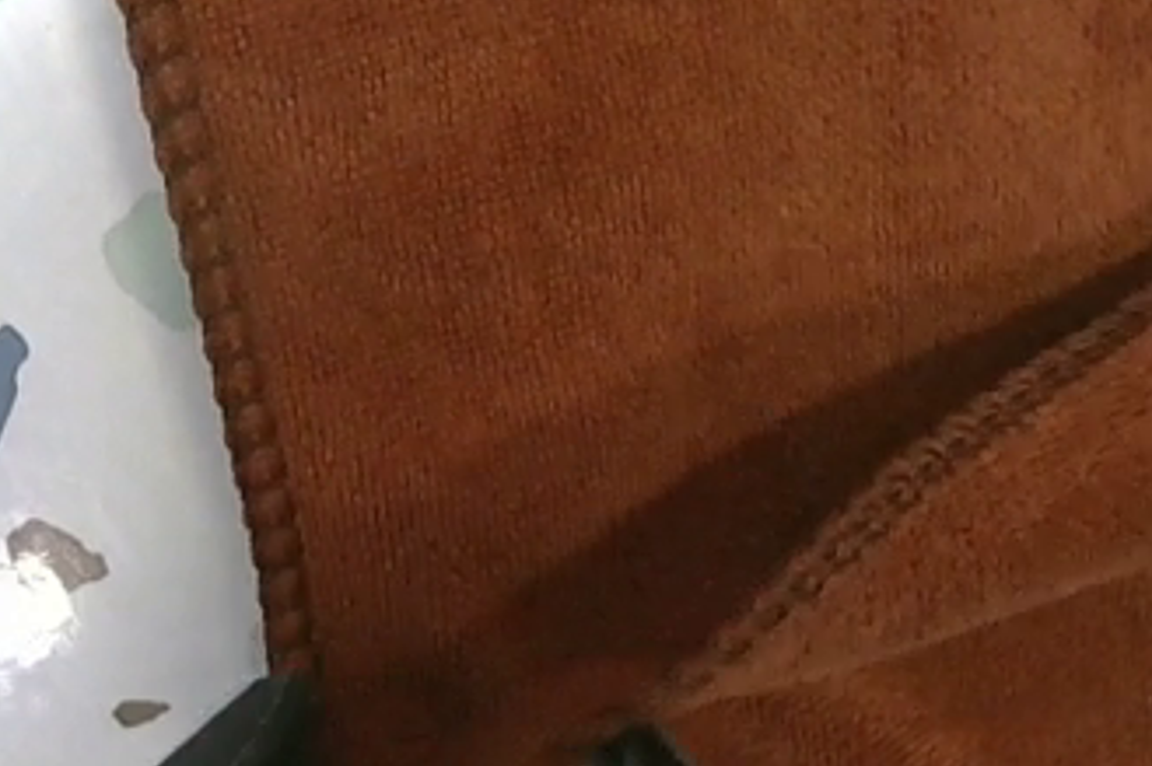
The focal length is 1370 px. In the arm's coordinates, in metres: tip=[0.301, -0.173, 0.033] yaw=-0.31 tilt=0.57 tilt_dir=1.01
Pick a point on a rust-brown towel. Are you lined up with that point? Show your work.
Rust-brown towel: at (894, 194)
Where the gripper would land: (434, 685)
Error right in the image ≈ 0.053 m
Error up in the image ≈ 0.053 m
Image right, in the arm's axes = (cos(yaw), sin(yaw)) = (cos(-0.31), sin(-0.31)) = (0.952, -0.305)
Image up, in the arm's axes = (-sin(yaw), cos(yaw)) = (0.305, 0.952)
Move = error right * image right + error up * image up = 0.053 * (0.952, -0.305) + 0.053 * (0.305, 0.952) = (0.067, 0.034) m
Target = tip + move = (0.301, -0.173) + (0.067, 0.034) = (0.368, -0.139) m
Distance to move = sqrt(0.067^2 + 0.034^2) = 0.075 m
Lined up (within 0.02 m)? 0.075 >= 0.02, so no
